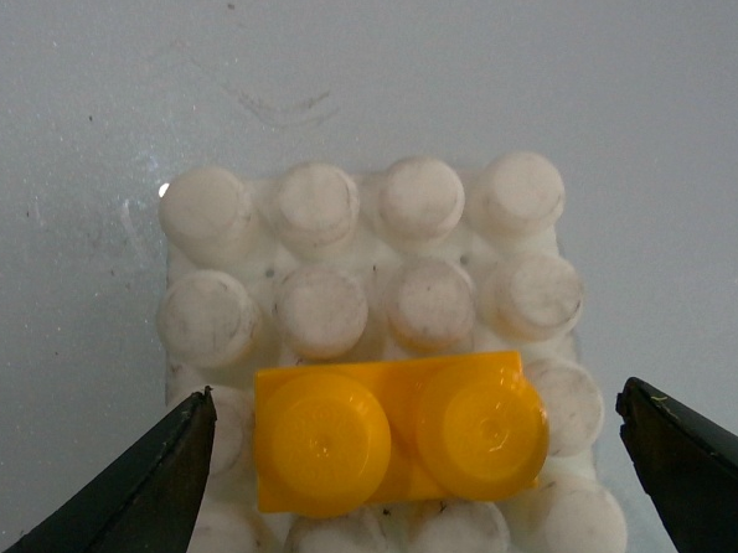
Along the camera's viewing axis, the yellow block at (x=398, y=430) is 0.101m out.
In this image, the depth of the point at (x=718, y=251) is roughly 0.175m.
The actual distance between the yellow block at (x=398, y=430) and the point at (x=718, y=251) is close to 0.143m.
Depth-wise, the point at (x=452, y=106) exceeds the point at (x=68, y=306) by 0.027m.
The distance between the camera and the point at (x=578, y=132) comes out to 0.183m.
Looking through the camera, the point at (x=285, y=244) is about 0.141m away.
